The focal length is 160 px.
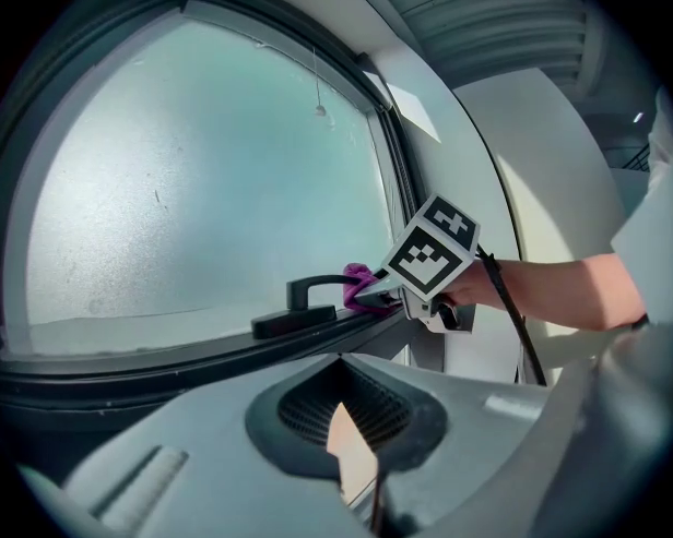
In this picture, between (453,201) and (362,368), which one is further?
(453,201)

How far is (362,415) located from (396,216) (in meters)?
0.542

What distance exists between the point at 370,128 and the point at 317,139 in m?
0.400

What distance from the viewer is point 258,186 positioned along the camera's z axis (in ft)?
0.764

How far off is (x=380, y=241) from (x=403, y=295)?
1.104ft

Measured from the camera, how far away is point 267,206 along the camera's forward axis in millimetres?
245

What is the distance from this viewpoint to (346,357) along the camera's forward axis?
0.311 feet

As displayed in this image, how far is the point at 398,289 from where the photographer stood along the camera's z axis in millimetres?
181

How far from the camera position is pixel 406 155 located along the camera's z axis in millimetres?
518

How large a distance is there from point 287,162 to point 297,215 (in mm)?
107

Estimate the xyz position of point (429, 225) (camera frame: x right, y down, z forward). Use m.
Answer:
(0.076, -0.036, 0.121)

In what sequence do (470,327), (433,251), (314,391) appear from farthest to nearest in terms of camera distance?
1. (470,327)
2. (433,251)
3. (314,391)

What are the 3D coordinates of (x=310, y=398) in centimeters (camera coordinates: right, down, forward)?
(-1.4, 6.7, 7.1)

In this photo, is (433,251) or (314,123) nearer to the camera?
(433,251)

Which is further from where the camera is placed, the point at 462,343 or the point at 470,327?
the point at 462,343

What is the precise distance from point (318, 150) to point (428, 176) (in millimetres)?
420

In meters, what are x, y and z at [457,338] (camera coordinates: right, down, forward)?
(0.419, 0.242, 0.466)

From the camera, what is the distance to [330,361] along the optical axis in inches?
3.54

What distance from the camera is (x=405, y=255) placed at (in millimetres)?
145

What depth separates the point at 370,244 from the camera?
1.459 ft

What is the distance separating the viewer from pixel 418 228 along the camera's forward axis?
0.127m

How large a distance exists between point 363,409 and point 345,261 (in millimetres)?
310

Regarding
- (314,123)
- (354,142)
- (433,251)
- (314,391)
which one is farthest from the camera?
(354,142)
